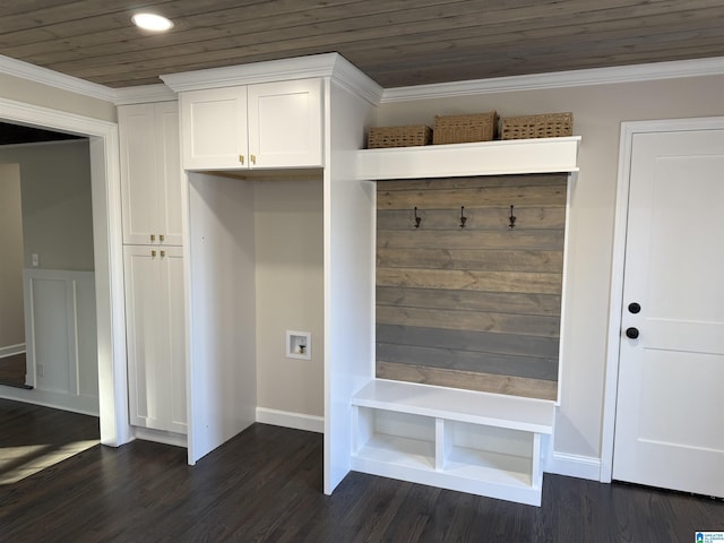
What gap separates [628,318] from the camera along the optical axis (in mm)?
2867

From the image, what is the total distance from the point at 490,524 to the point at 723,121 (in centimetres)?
240

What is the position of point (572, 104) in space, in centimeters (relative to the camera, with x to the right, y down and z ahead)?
(120, -95, 287)

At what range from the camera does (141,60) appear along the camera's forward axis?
8.80ft

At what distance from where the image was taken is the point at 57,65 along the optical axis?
2764 mm

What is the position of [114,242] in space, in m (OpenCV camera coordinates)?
(-1.64, -0.19, 3.34)

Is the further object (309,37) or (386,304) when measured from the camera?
(386,304)

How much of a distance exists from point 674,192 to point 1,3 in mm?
3264

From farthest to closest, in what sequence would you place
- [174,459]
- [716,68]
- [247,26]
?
1. [174,459]
2. [716,68]
3. [247,26]

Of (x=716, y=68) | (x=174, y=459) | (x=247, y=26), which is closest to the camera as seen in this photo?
(x=247, y=26)

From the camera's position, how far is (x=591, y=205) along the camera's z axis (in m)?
2.87

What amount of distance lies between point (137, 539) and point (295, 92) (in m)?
2.37

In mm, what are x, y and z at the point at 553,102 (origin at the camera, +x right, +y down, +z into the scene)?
(1103, -973, 2900)

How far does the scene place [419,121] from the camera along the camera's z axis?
10.4ft

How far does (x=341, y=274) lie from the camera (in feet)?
9.33

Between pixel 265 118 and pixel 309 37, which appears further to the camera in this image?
pixel 265 118

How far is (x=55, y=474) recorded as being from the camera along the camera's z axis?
304 centimetres

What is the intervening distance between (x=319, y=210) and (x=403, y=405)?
4.68ft

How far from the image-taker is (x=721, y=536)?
2.46 metres

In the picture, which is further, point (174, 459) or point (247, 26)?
point (174, 459)

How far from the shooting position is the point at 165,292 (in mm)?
3309

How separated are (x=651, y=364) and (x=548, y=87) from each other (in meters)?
1.68

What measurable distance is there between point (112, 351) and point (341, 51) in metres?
2.44
